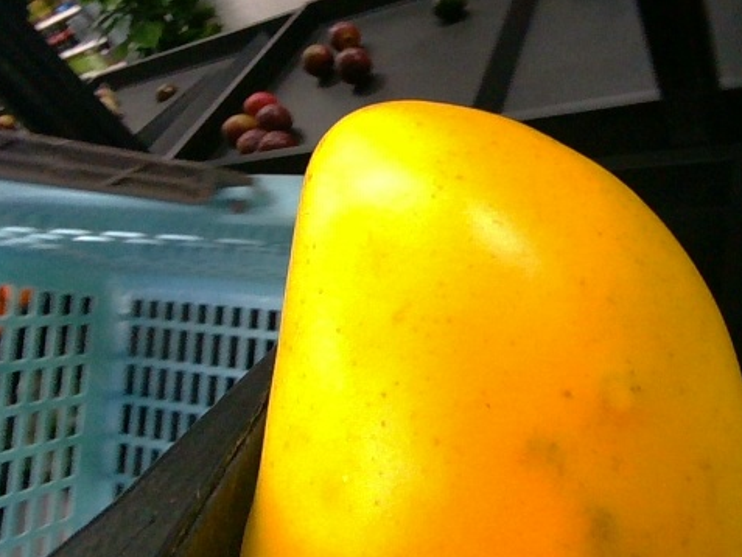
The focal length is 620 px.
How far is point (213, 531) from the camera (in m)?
0.070
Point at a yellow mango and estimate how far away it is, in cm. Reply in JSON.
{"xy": [511, 355], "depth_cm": 6.3}
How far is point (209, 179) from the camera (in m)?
0.226
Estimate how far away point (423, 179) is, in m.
0.071
